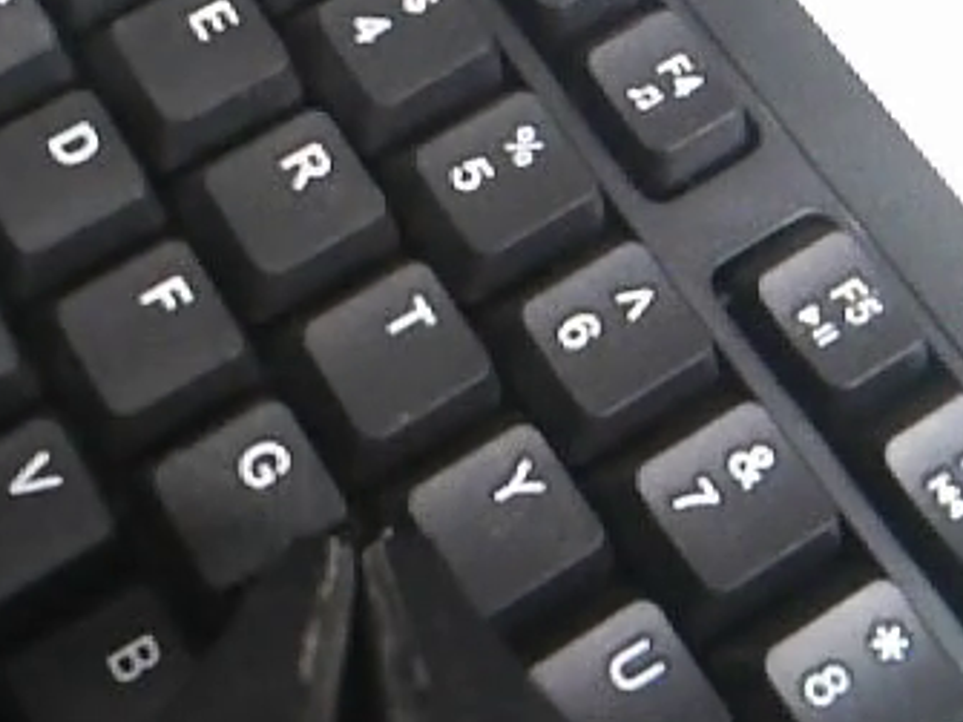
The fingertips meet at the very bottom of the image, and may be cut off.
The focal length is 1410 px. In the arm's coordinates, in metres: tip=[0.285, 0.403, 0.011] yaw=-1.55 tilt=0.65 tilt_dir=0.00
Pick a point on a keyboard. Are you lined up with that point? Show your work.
Keyboard: at (56, 151)
Where the gripper would land, going straight down: (354, 713)
Gap right in the picture ≈ -0.029 m
Gap up in the picture ≈ 0.053 m
Picture right, in the arm's axes = (cos(yaw), sin(yaw)) = (cos(-1.55), sin(-1.55)) = (0.021, -1.000)
Picture up, in the arm's axes = (-sin(yaw), cos(yaw)) = (1.000, 0.021)
Move = gap right · picture right + gap up · picture up = -0.029 · (0.021, -1.000) + 0.053 · (1.000, 0.021) = (0.052, 0.030) m
Goal = tip + move = (0.285, 0.403) + (0.052, 0.030) = (0.337, 0.433) m
Distance to move = √(0.052² + 0.030²) = 0.060 m
Lined up (within 0.02 m)? 0.060 ≥ 0.02, so no
